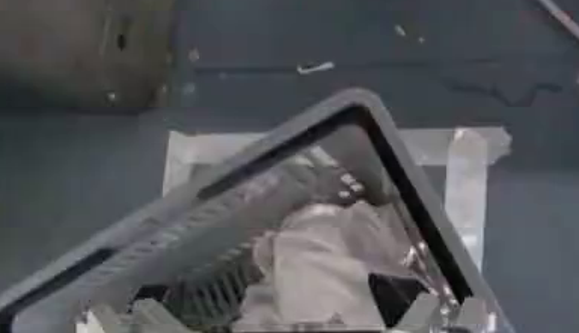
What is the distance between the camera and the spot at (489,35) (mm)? I'd say 780 mm.
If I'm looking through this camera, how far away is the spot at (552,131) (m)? The camera is 0.742 m from the spot at (552,131).
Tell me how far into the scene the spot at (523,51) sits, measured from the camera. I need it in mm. 763 mm.
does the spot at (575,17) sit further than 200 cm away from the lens no
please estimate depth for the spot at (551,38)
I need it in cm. About 75.9 cm from the camera.
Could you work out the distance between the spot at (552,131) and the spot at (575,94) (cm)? Best guess: 6.2 cm.
